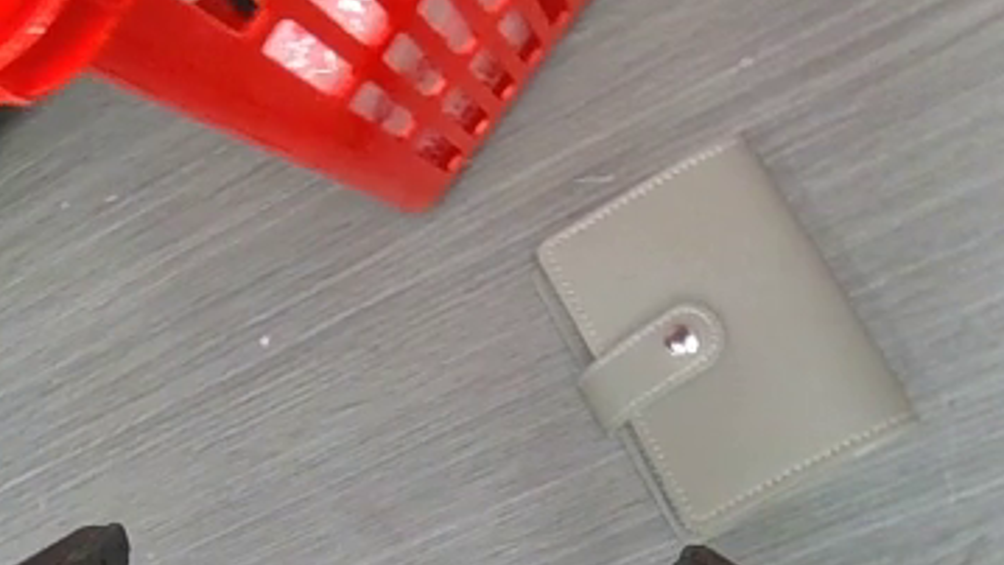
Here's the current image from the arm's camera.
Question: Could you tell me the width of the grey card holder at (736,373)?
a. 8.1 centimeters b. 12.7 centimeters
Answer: a

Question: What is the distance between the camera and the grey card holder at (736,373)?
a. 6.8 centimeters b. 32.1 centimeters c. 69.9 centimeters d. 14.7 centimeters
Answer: b

